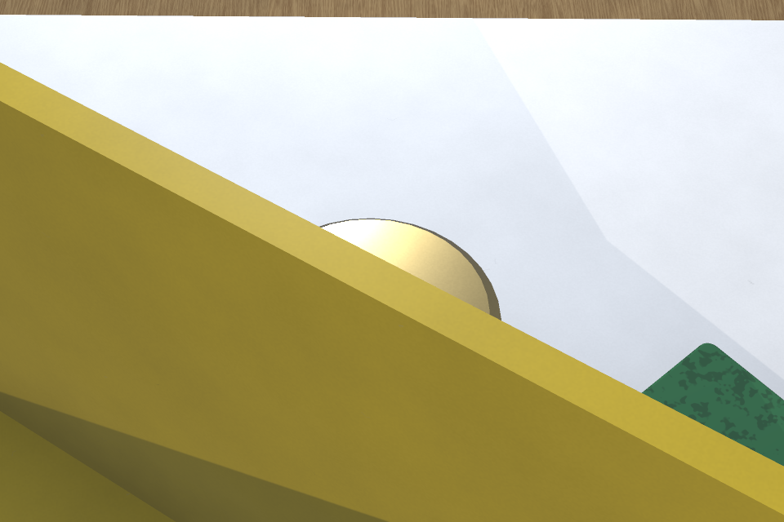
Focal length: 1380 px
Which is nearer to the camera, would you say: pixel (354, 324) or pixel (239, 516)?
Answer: Pixel (354, 324)
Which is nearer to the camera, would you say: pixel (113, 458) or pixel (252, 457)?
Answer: Pixel (252, 457)
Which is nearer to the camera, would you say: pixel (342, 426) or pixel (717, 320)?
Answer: Pixel (342, 426)
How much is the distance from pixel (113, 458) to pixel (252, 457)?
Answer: Approximately 7.9cm
